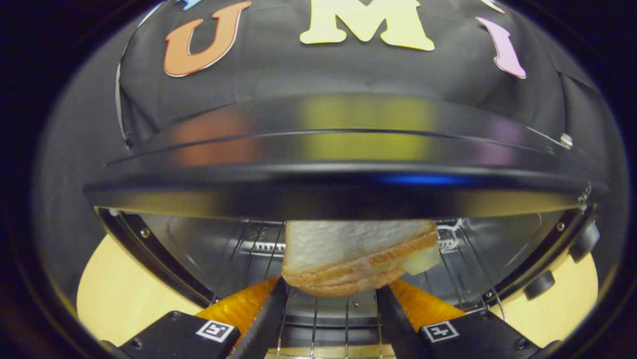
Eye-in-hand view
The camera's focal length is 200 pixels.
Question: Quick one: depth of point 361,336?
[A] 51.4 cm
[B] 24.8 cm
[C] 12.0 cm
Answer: C

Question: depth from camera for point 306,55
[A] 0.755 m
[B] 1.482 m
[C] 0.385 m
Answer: C

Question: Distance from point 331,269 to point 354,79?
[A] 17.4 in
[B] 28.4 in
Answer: A

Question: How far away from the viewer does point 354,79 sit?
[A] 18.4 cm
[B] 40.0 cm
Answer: B

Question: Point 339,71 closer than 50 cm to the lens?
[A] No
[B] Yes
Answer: B

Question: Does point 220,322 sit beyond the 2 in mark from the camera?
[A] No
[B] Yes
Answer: B

